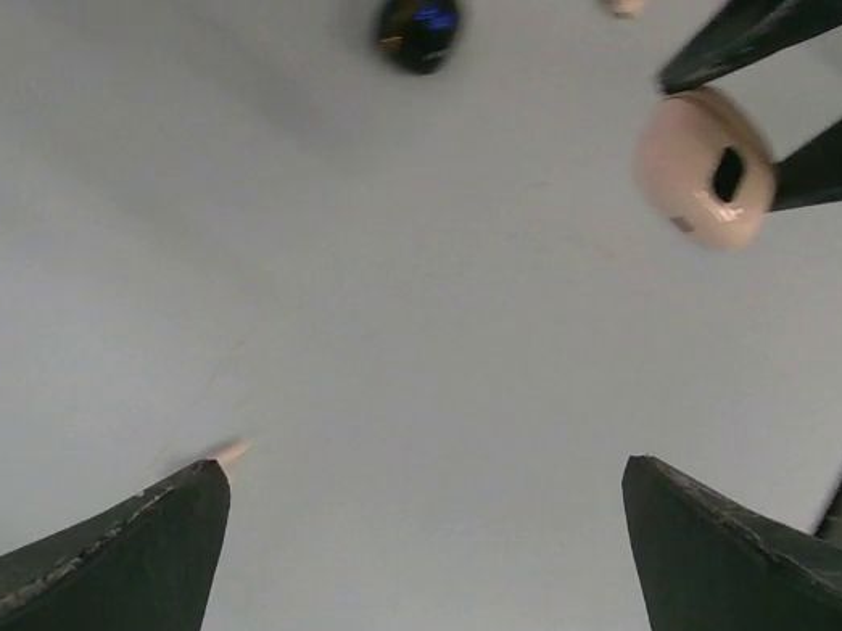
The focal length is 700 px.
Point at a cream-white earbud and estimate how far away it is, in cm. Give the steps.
Location: (707, 168)
Edges: (652, 117), (763, 218)
Apparent size = √((763 − 652)² + (218 − 117)²) = 150 px
Actual size ≈ 5.0 cm
Distance from the camera = focal length × actual size / apparent size = 700 × 5.0 / 150 = 23.3 cm
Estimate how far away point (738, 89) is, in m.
0.433
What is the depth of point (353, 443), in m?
0.344
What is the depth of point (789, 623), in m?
0.080
